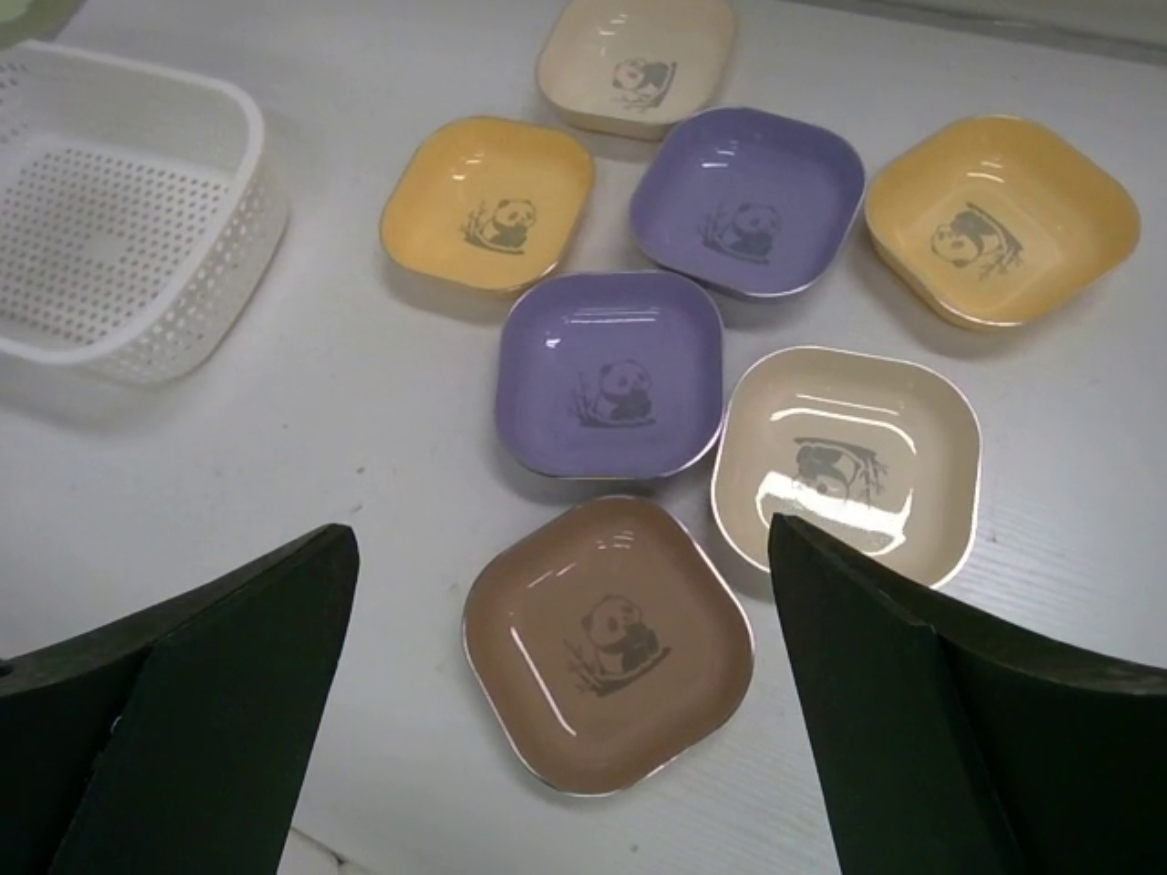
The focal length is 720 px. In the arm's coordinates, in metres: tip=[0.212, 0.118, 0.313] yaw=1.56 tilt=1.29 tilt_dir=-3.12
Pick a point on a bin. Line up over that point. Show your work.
Bin: pixel (183, 310)
Going straight down, the gripper lands at: (648, 678)
Gap right in the image ~ -0.291 m
Gap up in the image ~ 0.229 m
Image right, in the arm's axes = (cos(yaw), sin(yaw)) = (cos(1.56), sin(1.56)) = (0.011, 1.000)
Image up, in the arm's axes = (-sin(yaw), cos(yaw)) = (-1.000, 0.011)
Move = gap right * image right + gap up * image up = -0.291 * (0.011, 1.000) + 0.229 * (-1.000, 0.011) = (-0.232, -0.288) m
Target = tip + move = (0.212, 0.118) + (-0.232, -0.288) = (-0.020, -0.170) m
Distance to move = sqrt((-0.232)**2 + (-0.288)**2) = 0.370 m
Lined up already (within 0.02 m)? 0.370 >= 0.02, so no
